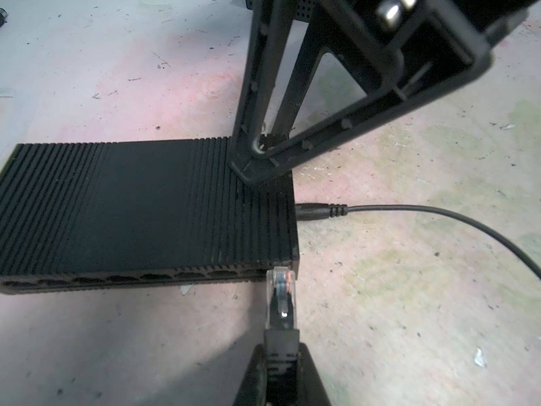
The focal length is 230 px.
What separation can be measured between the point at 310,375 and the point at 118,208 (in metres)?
0.102

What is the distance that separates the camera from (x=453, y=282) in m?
0.107

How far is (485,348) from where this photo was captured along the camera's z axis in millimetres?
93

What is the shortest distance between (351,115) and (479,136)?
5.73 inches

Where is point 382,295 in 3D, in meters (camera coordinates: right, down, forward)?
(0.055, 0.042, 0.105)

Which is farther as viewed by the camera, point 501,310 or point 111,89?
point 111,89

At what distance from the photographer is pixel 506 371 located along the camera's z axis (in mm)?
88

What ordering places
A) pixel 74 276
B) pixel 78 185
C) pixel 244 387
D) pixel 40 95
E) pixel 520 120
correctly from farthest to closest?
pixel 40 95
pixel 520 120
pixel 78 185
pixel 74 276
pixel 244 387

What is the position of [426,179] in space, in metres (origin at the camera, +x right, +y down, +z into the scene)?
(0.097, -0.013, 0.138)

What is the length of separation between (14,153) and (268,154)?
0.137m

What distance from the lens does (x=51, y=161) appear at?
0.401ft

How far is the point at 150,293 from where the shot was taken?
0.366 ft

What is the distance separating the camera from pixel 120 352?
3.89 inches

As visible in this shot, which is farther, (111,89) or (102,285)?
(111,89)

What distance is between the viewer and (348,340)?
0.317 ft

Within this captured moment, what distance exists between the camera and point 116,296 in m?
0.111

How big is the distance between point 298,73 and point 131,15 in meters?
0.231

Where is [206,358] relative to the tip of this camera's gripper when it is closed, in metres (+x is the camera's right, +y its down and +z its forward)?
(-0.031, 0.005, 0.006)

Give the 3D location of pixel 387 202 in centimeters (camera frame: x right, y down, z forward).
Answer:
(6.9, 0.0, 13.1)

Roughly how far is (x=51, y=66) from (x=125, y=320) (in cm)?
22.1

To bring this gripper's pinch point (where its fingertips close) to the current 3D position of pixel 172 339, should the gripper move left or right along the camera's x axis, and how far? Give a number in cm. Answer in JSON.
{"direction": "left", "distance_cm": 4.6}

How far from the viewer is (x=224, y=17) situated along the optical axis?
9.46 inches

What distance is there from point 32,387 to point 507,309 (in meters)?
0.216

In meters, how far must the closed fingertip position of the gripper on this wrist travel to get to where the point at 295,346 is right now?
0.018

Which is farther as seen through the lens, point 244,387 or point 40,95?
point 40,95

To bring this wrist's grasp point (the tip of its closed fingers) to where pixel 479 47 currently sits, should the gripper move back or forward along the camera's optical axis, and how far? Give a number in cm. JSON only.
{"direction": "back", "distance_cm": 4.0}

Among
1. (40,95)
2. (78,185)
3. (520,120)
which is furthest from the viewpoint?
(40,95)
